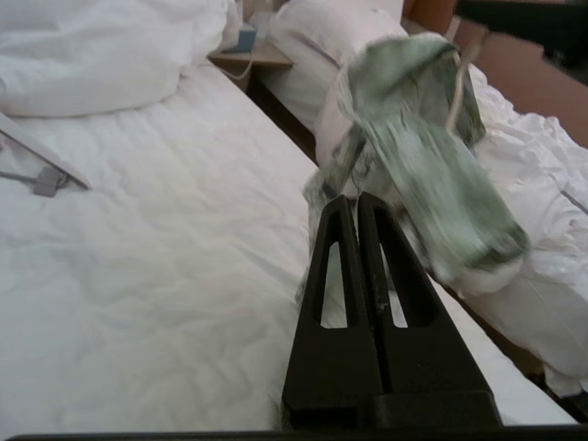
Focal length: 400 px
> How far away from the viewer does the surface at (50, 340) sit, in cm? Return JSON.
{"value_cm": 47.5}
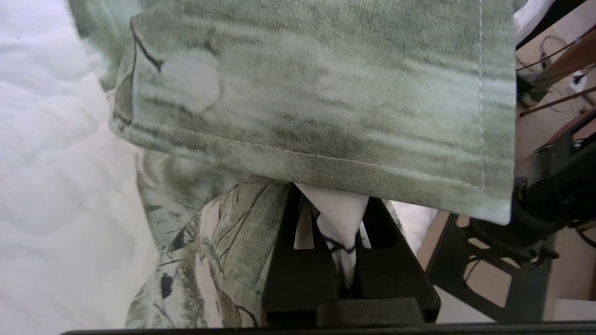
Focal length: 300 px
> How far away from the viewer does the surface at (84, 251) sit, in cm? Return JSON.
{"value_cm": 28.9}
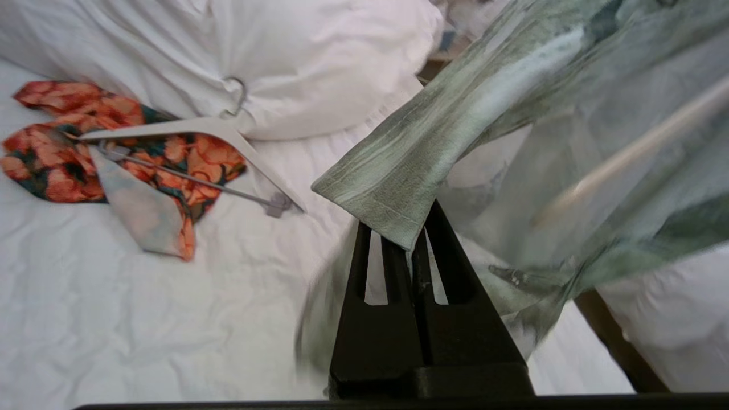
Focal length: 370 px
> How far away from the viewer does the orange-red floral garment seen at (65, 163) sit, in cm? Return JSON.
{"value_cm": 64.2}
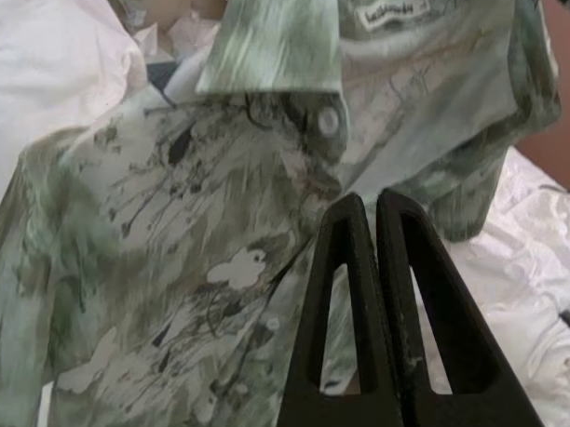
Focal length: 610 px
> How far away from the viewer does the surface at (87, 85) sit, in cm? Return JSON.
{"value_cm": 114.6}
